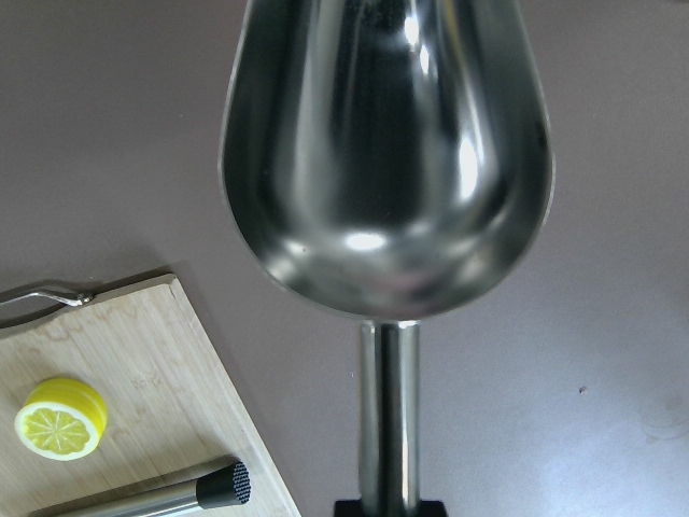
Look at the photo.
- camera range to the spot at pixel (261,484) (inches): 17
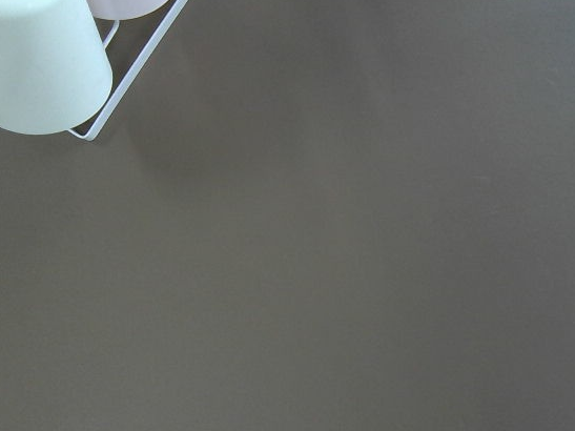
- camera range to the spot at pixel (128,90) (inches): 14
